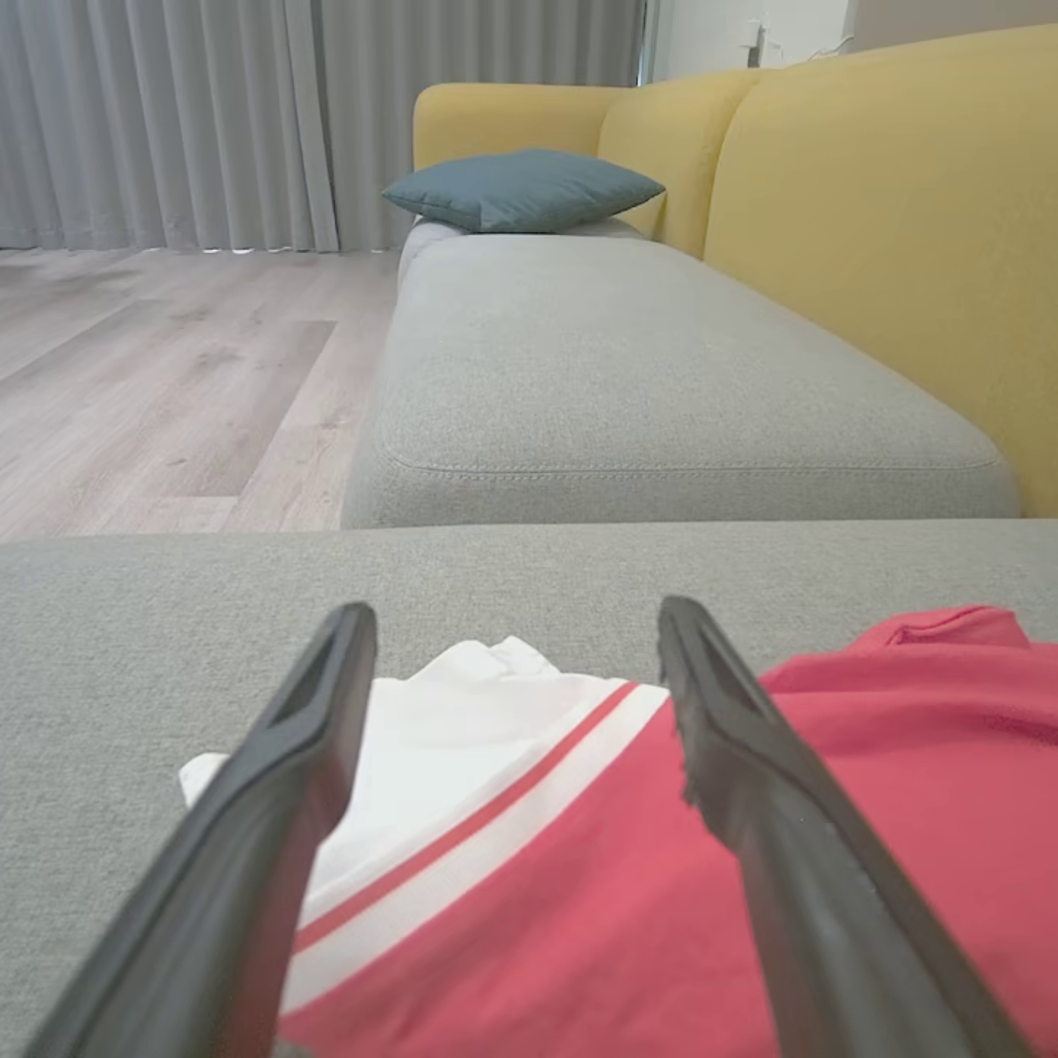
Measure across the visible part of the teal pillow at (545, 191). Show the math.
Actual size ≈ 64.9 cm
Edges: (384, 191), (661, 191)
Size in the image = 661 − 384 = 277 px
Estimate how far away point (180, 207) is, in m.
3.246
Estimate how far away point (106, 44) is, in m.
2.909
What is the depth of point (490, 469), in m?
0.544
